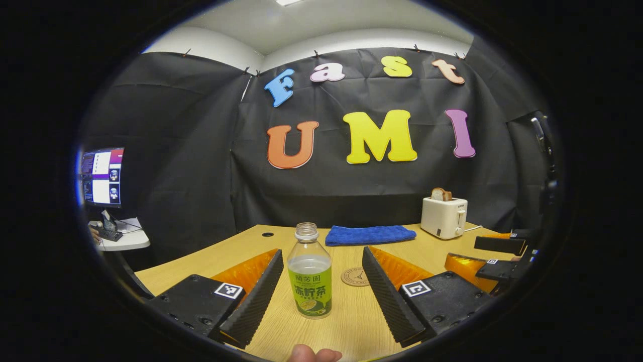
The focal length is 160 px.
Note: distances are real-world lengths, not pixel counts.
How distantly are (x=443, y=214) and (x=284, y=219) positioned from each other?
2.405 feet

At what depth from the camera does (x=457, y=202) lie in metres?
0.40

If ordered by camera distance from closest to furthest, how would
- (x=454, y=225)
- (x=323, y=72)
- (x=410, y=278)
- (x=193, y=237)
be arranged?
1. (x=410, y=278)
2. (x=454, y=225)
3. (x=193, y=237)
4. (x=323, y=72)

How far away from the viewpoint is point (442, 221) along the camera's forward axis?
0.44 meters

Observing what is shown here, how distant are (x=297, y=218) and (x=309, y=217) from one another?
65 millimetres

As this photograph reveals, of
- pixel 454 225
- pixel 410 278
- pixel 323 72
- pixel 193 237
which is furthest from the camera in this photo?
pixel 323 72

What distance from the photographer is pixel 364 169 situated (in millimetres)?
710

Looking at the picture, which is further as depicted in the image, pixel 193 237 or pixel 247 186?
pixel 247 186

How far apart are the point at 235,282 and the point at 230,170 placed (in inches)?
36.15

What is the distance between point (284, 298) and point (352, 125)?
801 millimetres

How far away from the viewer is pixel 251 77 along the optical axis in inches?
35.97

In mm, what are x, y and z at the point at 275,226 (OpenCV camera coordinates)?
(-247, 250, 794)

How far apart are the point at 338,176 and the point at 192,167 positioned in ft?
2.49

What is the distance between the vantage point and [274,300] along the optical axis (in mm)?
230

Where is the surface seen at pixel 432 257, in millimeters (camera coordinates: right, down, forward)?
(317, 236, 334)

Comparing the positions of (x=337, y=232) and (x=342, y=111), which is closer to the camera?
(x=337, y=232)

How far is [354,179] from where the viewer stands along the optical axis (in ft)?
2.35

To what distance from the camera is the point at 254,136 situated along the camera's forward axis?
0.86 meters

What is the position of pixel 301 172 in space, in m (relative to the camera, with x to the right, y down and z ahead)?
(-0.103, -0.067, 0.785)

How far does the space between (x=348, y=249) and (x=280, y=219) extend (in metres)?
0.45

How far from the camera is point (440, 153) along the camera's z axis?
0.63m

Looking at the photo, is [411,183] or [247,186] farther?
[247,186]

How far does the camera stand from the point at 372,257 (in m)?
0.12
